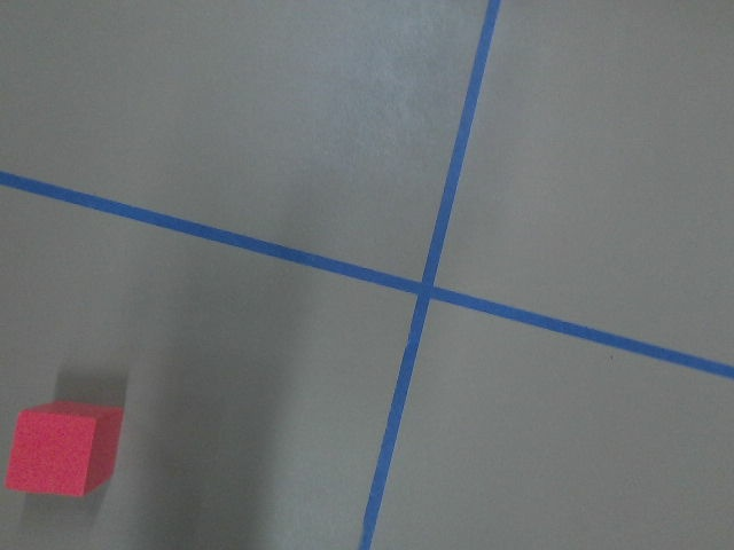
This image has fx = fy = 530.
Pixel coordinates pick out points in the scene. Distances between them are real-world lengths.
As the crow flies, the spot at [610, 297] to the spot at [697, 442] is 137 mm.
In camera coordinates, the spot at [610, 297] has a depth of 436 mm.
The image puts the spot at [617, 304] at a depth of 436 mm.
